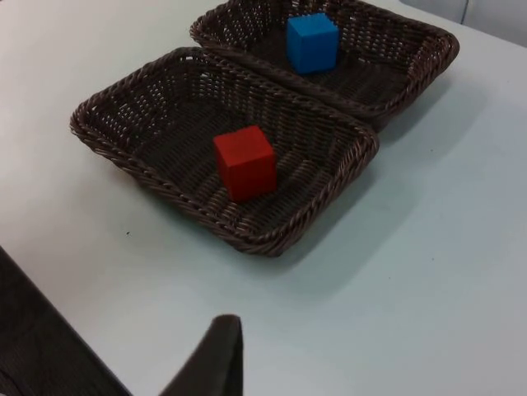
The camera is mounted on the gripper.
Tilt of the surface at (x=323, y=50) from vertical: 2°
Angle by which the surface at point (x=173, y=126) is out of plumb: 90°
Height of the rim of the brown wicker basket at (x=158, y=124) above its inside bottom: 5 cm
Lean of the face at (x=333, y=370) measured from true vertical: 90°
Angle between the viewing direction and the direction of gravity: 43°
